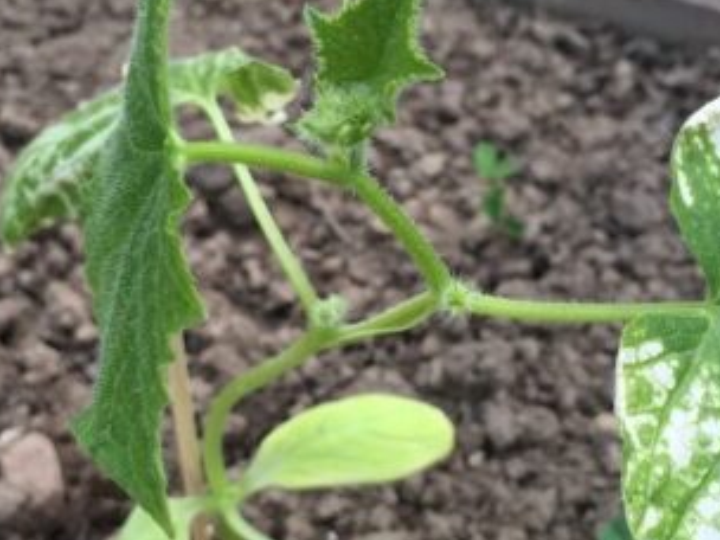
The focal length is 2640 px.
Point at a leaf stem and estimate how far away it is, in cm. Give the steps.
Position in the image: (344, 181)
Opposite edges: (183, 143), (453, 278)
Size in the image = √((453 - 183)² + (278 - 143)²) = 302 px
Physical size ≈ 4.1 cm
Distance = focal length × physical size / size in the image = 2640 × 4.1 / 302 = 35.8 cm
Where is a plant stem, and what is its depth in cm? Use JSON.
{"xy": [254, 384], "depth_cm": 41.0}
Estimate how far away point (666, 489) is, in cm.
35.6
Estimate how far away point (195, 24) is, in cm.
56.9
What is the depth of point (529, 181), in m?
0.547
